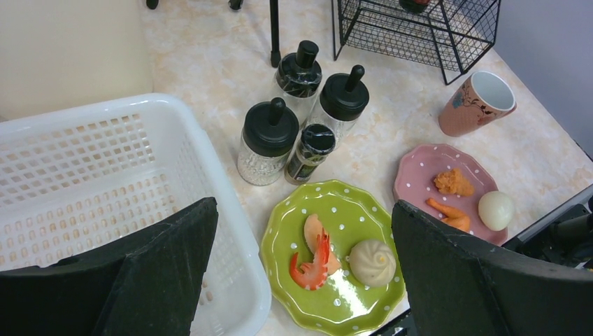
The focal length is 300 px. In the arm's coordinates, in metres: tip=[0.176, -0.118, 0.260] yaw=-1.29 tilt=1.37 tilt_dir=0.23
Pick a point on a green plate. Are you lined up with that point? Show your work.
Green plate: pixel (347, 308)
Spot straight below the gripper: (264, 263)
Gap right in the image ≈ 0.115 m
Gap up in the image ≈ -0.030 m
Image right, in the arm's axes = (cos(yaw), sin(yaw)) = (cos(-1.29), sin(-1.29)) = (0.277, -0.961)
Image up, in the arm's axes = (-sin(yaw), cos(yaw)) = (0.961, 0.277)
Move = gap right × image right + gap up × image up = 0.115 × (0.277, -0.961) + (-0.030) × (0.961, 0.277) = (0.003, -0.119) m
New position = tip + move = (0.176, -0.118) + (0.003, -0.119) = (0.179, -0.237) m
Length of the move = √(0.003² + (-0.119)²) = 0.119 m
Lined up (within 0.02 m)? 0.119 ≥ 0.02, so no
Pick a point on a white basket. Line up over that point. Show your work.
White basket: pixel (110, 162)
Spot straight below the gripper: (264, 263)
Gap right in the image ≈ -0.178 m
Gap up in the image ≈ 0.116 m
Image right, in the arm's axes = (cos(yaw), sin(yaw)) = (cos(-1.29), sin(-1.29)) = (0.277, -0.961)
Image up, in the arm's axes = (-sin(yaw), cos(yaw)) = (0.961, 0.277)
Move = gap right × image right + gap up × image up = -0.178 × (0.277, -0.961) + 0.116 × (0.961, 0.277) = (0.062, 0.203) m
New position = tip + move = (0.176, -0.118) + (0.062, 0.203) = (0.238, 0.085) m
Length of the move = √(0.062² + 0.203²) = 0.212 m
Lined up before moving (within 0.02 m)? 0.212 ≥ 0.02, so no
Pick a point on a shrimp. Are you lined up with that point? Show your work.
Shrimp: pixel (310, 279)
Spot straight below the gripper: (264, 263)
Gap right in the image ≈ 0.066 m
Gap up in the image ≈ 0.000 m
Image right, in the arm's axes = (cos(yaw), sin(yaw)) = (cos(-1.29), sin(-1.29)) = (0.277, -0.961)
Image up, in the arm's axes = (-sin(yaw), cos(yaw)) = (0.961, 0.277)
Move = gap right × image right + gap up × image up = 0.066 × (0.277, -0.961) + 0.000 × (0.961, 0.277) = (0.018, -0.063) m
New position = tip + move = (0.176, -0.118) + (0.018, -0.063) = (0.194, -0.181) m
Length of the move = √(0.018² + (-0.063)²) = 0.066 m
Lined up (within 0.02 m)? 0.066 ≥ 0.02, so no
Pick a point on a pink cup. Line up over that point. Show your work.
Pink cup: pixel (482, 101)
Spot straight below the gripper: (264, 263)
Gap right in the image ≈ 0.321 m
Gap up in the image ≈ 0.255 m
Image right, in the arm's axes = (cos(yaw), sin(yaw)) = (cos(-1.29), sin(-1.29)) = (0.277, -0.961)
Image up, in the arm's axes = (-sin(yaw), cos(yaw)) = (0.961, 0.277)
Move = gap right × image right + gap up × image up = 0.321 × (0.277, -0.961) + 0.255 × (0.961, 0.277) = (0.334, -0.238) m
New position = tip + move = (0.176, -0.118) + (0.334, -0.238) = (0.510, -0.356) m
Length of the move = √(0.334² + (-0.238)²) = 0.410 m
Lined up before moving (within 0.02 m)? 0.410 ≥ 0.02, so no
